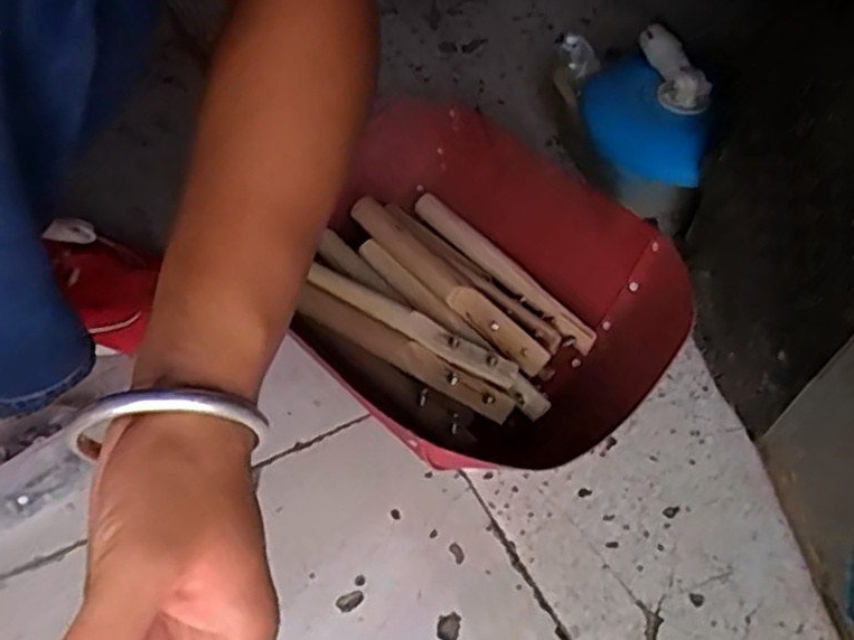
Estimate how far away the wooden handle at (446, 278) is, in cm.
53.0
